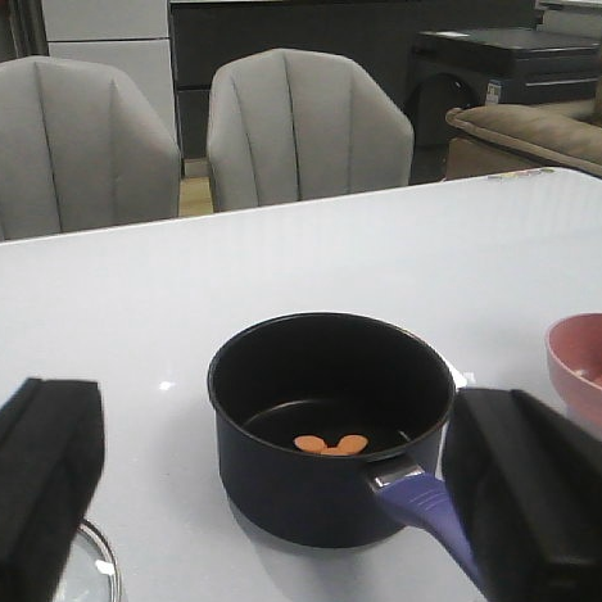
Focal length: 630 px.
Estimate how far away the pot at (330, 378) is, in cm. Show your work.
Real size ≈ 17.6 cm
Opposite edges: (322, 313), (350, 545)
Apparent size = √((350 - 322)² + (545 - 313)²) = 234 px
Depth = focal length · real size / apparent size = 630 · 17.6 / 234 = 47.4 cm
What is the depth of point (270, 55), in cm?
143.6
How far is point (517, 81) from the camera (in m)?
2.008
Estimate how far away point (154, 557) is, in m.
0.408
